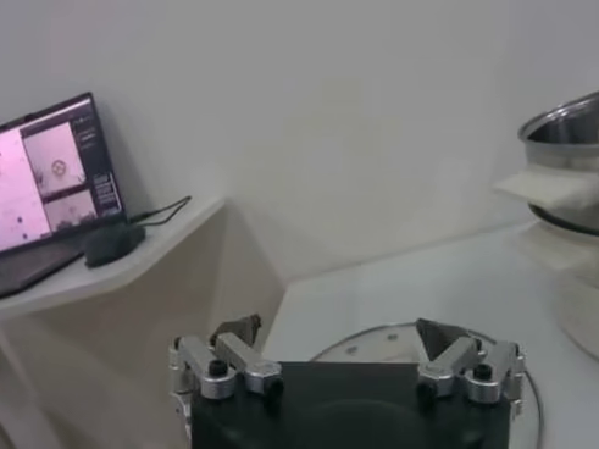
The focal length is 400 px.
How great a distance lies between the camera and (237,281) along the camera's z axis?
33.02 inches

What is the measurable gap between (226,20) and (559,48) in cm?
54.3

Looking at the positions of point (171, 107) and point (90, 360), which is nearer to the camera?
point (171, 107)

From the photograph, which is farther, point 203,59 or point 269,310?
point 269,310

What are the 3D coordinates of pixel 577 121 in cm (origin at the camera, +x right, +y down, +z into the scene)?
(31.2, -11.5, 42.8)

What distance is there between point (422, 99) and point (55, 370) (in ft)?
3.415

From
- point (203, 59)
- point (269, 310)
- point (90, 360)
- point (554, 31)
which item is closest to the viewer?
point (554, 31)

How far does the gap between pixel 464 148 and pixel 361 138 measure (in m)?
0.177

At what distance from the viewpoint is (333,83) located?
68.6 centimetres

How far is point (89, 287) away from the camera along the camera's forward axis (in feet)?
1.610

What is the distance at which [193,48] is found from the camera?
2.350 ft

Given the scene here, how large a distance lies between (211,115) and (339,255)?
0.354 meters

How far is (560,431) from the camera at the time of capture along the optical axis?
0.326m

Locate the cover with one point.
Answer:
(420, 348)

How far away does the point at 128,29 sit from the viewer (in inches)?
28.72

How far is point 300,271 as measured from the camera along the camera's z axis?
0.803 meters

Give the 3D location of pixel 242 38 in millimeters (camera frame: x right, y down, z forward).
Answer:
(-97, -318, 694)

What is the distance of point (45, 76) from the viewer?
0.789 m
